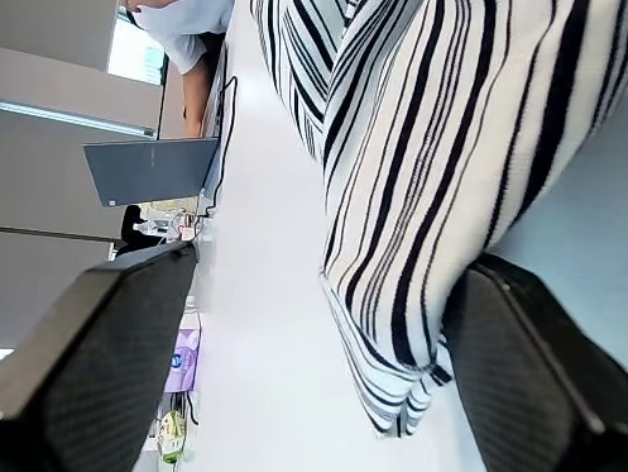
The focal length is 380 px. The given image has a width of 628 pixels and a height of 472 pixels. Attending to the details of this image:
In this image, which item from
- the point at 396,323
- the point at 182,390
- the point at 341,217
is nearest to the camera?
the point at 396,323

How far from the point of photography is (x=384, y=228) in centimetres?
10.4

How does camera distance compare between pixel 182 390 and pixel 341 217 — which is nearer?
pixel 341 217

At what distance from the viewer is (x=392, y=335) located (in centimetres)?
9.1

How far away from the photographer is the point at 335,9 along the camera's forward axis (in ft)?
0.579

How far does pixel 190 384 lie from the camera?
0.734 metres

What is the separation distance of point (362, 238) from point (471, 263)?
0.038 m

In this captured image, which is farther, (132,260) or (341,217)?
(341,217)

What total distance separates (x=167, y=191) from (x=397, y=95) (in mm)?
952

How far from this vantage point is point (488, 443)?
69mm

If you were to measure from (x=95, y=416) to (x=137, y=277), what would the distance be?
0.079 feet

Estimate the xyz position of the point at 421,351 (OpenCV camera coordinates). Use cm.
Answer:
(2.5, 2.7, 8.9)

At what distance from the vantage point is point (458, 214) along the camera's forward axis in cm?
8.3

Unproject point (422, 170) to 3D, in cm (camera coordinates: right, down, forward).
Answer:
(2.8, -1.7, 9.9)

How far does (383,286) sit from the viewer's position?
9.5 cm

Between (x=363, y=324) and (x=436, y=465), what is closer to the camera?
(x=363, y=324)

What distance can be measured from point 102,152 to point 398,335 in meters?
0.799

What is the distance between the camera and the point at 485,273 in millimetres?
71

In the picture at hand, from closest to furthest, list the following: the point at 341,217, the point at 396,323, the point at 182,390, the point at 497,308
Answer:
the point at 497,308
the point at 396,323
the point at 341,217
the point at 182,390

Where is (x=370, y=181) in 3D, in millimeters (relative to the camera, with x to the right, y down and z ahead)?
(18, -17, 118)

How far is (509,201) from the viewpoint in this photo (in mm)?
79
